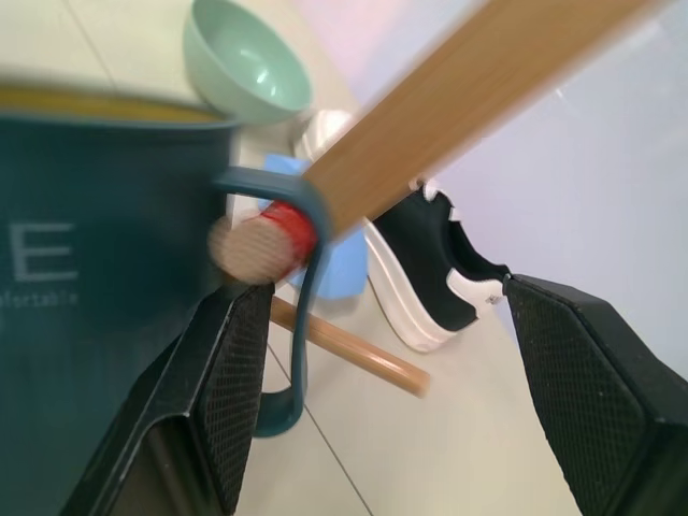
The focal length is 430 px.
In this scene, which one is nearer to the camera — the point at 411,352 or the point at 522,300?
the point at 522,300

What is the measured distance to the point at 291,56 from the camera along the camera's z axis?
427mm

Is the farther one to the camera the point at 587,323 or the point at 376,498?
the point at 376,498

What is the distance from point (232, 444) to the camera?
0.227ft

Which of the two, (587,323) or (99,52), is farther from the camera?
(99,52)

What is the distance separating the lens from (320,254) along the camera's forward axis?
0.105 m

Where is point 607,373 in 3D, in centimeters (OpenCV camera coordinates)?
(4.0, 1.7, 6.2)

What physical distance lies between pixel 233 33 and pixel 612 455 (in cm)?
44.2

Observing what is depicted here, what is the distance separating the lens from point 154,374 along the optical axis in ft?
0.205

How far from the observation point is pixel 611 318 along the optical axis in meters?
0.070

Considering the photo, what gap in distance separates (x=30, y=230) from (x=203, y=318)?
0.103ft

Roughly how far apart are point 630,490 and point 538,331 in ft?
0.102

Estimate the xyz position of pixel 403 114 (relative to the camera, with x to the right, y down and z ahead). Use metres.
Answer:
(0.016, -0.036, 0.105)

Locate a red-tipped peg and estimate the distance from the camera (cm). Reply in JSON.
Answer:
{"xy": [270, 240], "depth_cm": 8.8}

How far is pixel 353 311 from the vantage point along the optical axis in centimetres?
37.9

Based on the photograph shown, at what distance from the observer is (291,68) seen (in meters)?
0.425

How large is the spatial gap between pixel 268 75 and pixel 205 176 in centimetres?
37.3

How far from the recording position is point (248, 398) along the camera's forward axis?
7.8cm
